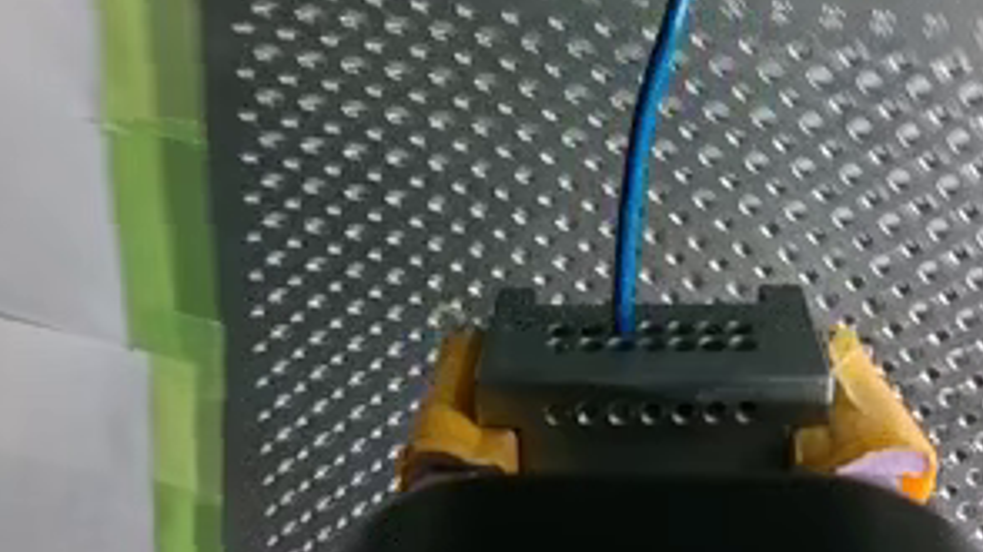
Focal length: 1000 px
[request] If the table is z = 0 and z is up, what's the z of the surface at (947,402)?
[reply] 0.0 cm.
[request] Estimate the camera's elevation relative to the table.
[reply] 41.2 cm.
